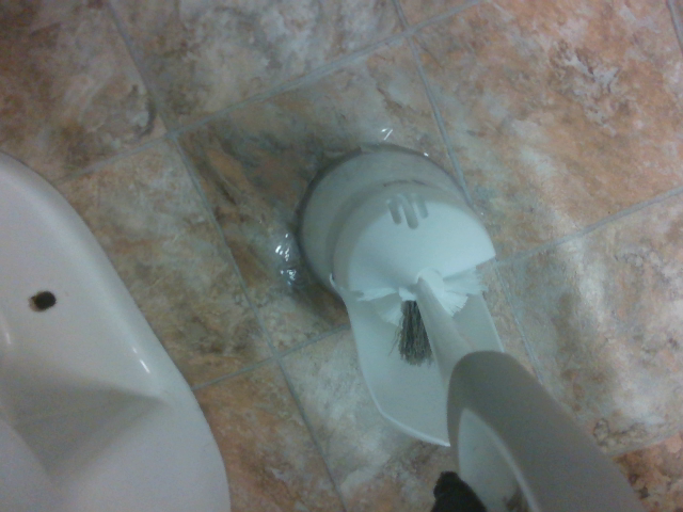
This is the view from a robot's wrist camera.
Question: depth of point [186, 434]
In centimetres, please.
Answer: 50.6 cm

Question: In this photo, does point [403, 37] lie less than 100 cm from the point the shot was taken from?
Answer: Yes

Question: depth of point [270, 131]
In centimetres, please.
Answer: 49.6 cm

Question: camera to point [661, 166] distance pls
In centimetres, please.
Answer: 51.6 cm

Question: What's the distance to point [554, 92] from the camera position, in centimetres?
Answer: 49.9 cm

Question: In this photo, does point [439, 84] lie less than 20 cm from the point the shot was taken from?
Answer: No

